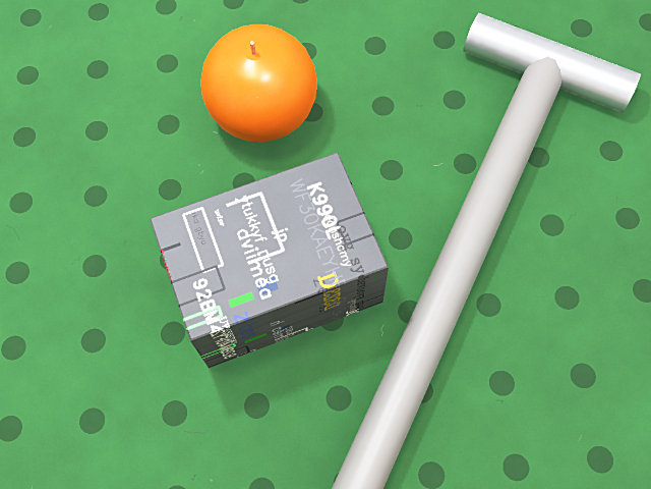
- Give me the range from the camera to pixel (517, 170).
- 49.5 cm
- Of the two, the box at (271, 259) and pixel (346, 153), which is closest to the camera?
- the box at (271, 259)
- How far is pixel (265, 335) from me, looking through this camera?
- 45.9 cm
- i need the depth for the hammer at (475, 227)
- 47.8 cm
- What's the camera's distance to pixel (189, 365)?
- 47.7 cm
